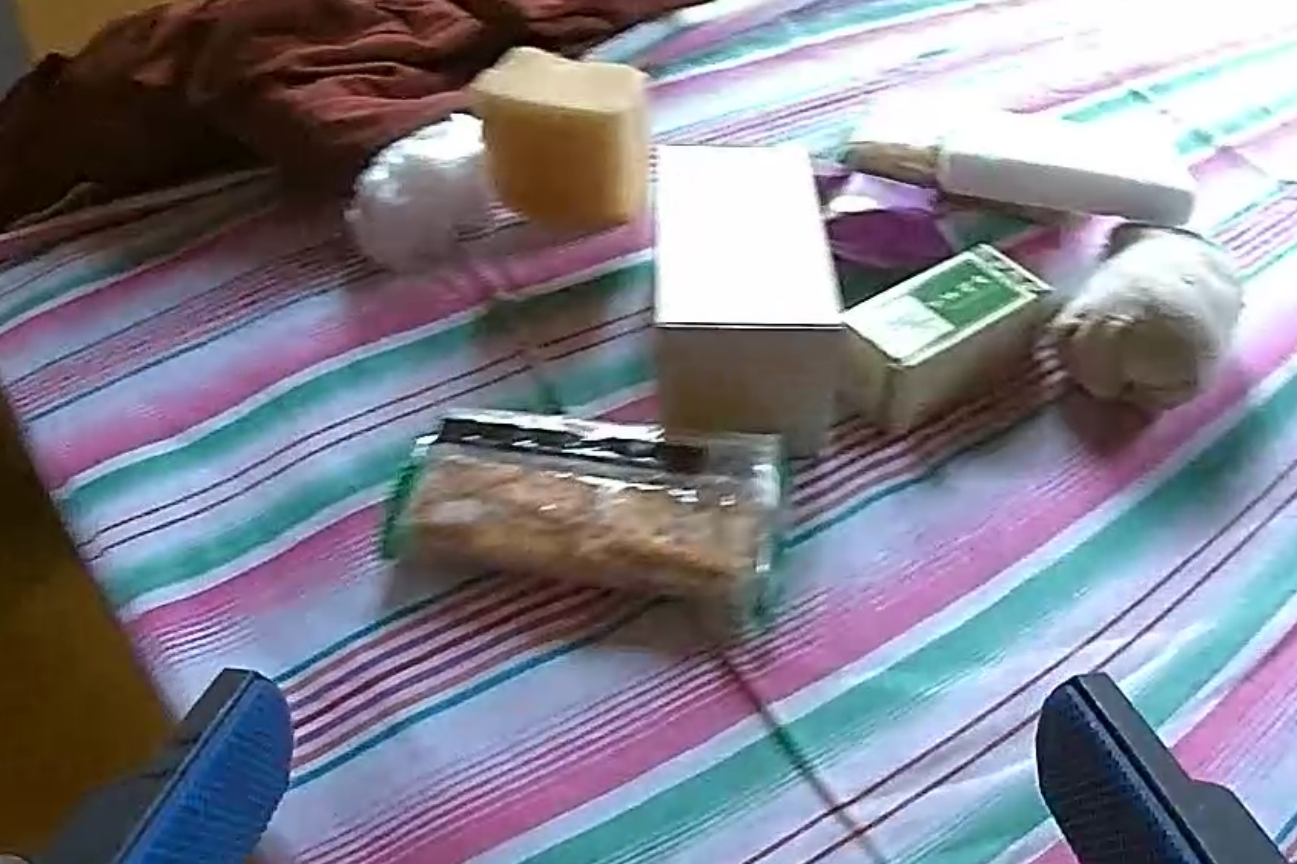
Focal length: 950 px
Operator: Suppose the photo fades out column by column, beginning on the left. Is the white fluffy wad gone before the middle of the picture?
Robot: Yes
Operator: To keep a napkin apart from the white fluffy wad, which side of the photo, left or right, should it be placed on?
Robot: Right
